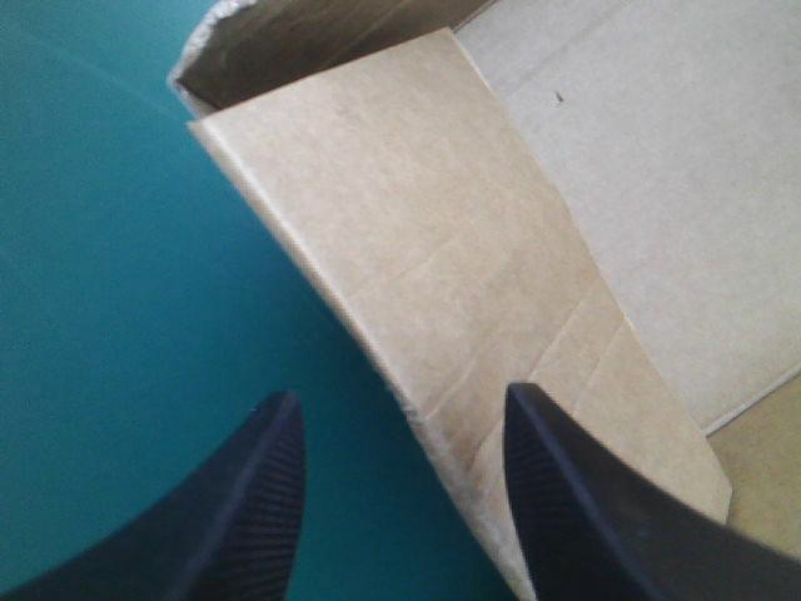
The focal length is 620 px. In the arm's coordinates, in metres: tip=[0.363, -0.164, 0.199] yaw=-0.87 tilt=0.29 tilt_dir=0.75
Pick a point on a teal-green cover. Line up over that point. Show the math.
Teal-green cover: at (114, 251)
Going straight down, the gripper lands at: (403, 420)
Error right in the picture ≈ -0.110 m
Error up in the picture ≈ 0.034 m
Picture right, in the arm's axes = (cos(yaw), sin(yaw)) = (cos(-0.87), sin(-0.87)) = (0.645, -0.764)
Picture up, in the arm's axes = (-sin(yaw), cos(yaw)) = (0.764, 0.645)
Move = error right × picture right + error up × picture up = -0.110 × (0.645, -0.764) + 0.034 × (0.764, 0.645) = (-0.045, 0.106) m
Target = tip + move = (0.363, -0.164) + (-0.045, 0.106) = (0.318, -0.058) m
Distance to move = √((-0.045)² + 0.106²) = 0.115 m
Lined up before moving (within 0.02 m)? 0.115 ≥ 0.02, so no
